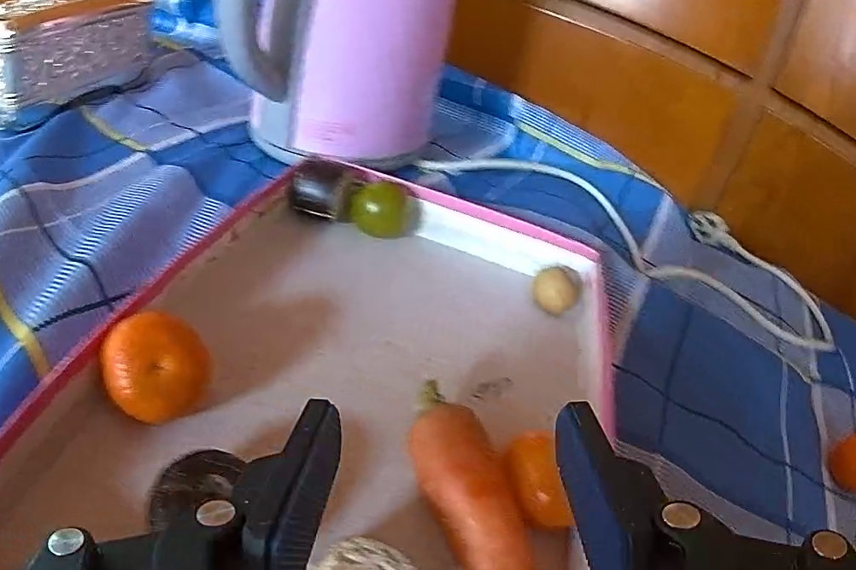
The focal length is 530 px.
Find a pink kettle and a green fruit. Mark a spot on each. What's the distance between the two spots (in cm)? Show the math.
Pink kettle: pixel (343, 55), depth ≈ 31.4 cm
Green fruit: pixel (381, 205), depth ≈ 29.4 cm
Offset across the image ≈ 10.7 cm
Depth offset = 31.4 - 29.4 = 2.0 cm
Distance = √(offset across the image² + depth offset²) = √(10.7² + 2.0²) = 10.9 cm
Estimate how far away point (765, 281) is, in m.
0.402
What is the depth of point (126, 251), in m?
0.231
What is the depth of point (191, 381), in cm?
16.3
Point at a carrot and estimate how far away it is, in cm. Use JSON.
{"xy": [461, 478], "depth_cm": 16.1}
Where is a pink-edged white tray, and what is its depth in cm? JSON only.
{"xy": [301, 309], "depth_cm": 24.1}
